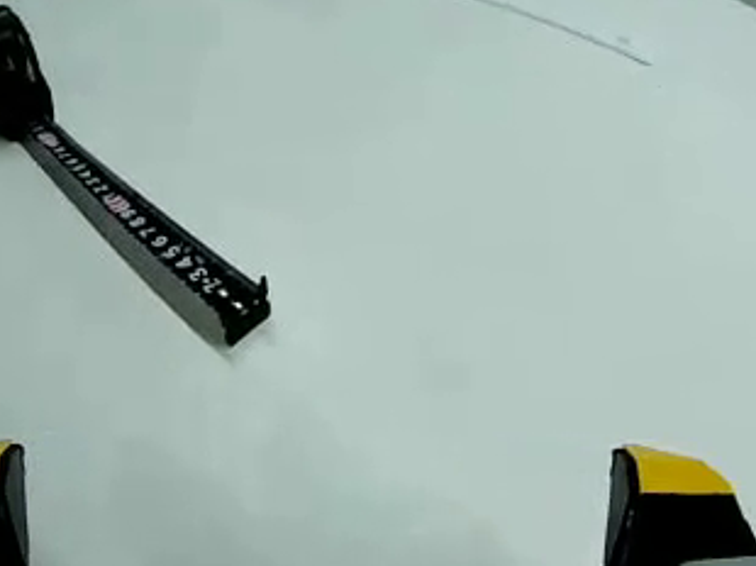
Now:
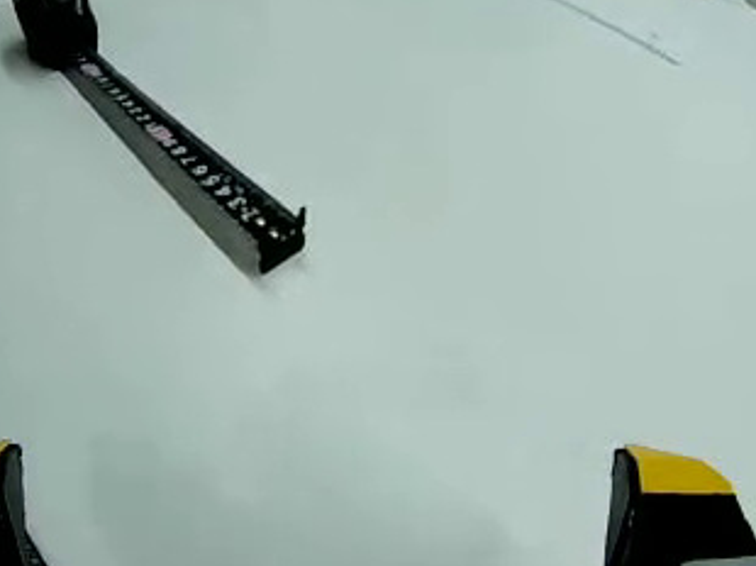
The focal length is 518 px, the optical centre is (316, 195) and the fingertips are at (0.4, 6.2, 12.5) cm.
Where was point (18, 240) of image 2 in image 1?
out of view
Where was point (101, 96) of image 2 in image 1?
[58, 167]
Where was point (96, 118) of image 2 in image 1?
[55, 190]
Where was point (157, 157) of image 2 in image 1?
[116, 230]
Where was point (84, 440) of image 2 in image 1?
[68, 496]
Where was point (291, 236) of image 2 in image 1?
[255, 306]
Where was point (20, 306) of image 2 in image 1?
out of view
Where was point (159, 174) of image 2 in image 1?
[119, 247]
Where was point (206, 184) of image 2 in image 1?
[165, 256]
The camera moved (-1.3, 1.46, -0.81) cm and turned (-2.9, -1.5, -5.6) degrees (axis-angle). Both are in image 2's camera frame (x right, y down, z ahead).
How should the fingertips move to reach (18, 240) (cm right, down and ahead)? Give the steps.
In image 1: out of view, so can't triangulate
Depth ≈ 22.6 cm
Right of the camera ≈ -14.8 cm
Down from the camera ≈ 2.2 cm
Offset = (right, down, depth) − fingertips = (-14.8, 2.2, 22.6) − (0.4, 6.2, 12.5) = (-15.2, -4.0, 10.1) cm
Is that point where the fingertips would close? no
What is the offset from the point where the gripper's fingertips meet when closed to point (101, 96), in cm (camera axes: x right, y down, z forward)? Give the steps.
In image 1: (58, 167)
Lens distortion: too large to triangulate
Depth ≈ 29.9 cm
Right of the camera ≈ -13.4 cm
Down from the camera ≈ -6.2 cm
Offset = (right, down, depth) − fingertips = (-13.4, -6.2, 29.9) − (0.4, 6.2, 12.5) = (-13.8, -12.4, 17.4) cm
Is that point where the fingertips would close? no
